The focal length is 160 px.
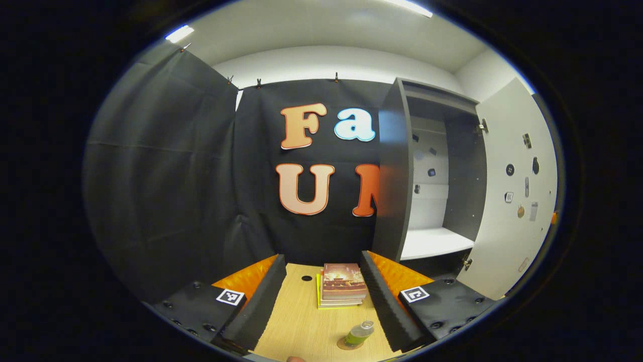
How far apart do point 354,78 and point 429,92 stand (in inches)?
31.03

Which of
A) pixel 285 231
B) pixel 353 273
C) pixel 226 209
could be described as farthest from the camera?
pixel 285 231

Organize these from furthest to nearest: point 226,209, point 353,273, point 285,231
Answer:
point 285,231 → point 226,209 → point 353,273

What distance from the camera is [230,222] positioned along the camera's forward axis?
83.7 cm

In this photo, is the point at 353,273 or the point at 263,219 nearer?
the point at 353,273

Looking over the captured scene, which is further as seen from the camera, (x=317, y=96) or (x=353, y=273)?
(x=317, y=96)

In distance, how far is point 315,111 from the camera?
90.9 centimetres

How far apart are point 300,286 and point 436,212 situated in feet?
2.692

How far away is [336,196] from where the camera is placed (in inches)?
34.77

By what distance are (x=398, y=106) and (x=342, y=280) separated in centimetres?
80.0

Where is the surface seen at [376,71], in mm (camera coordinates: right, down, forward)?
(469, -1076, 964)

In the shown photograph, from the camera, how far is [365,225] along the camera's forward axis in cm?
85.9

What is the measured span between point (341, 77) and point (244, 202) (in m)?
1.224

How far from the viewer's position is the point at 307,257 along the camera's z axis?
36.66 inches

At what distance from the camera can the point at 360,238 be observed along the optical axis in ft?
2.844

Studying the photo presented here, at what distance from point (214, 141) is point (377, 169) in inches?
36.34

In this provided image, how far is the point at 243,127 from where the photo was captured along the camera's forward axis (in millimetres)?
909

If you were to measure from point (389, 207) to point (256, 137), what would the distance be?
35.21 inches

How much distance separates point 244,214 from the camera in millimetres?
914

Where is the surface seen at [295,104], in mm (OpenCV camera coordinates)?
(-162, -590, 924)

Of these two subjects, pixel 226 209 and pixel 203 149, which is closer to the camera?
pixel 203 149

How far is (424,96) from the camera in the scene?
398 mm

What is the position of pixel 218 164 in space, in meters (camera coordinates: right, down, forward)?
(-0.571, -0.128, 0.762)
